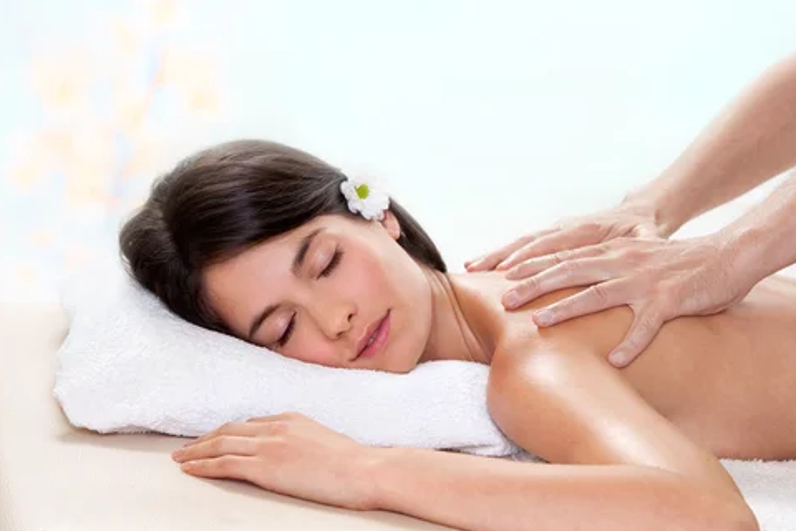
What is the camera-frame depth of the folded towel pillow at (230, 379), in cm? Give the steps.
Edge pixels: (67, 335), (512, 456)
Physical size across the line of sight: about 36.9 cm
Size in the image = sqrt((512 - 67)^2 + (456 - 335)^2) = 461 px
Focal length: about 2090 px
Distance from the camera = focal length * physical size / size in the image = 2090 * 36.9 / 461 = 167.3 cm
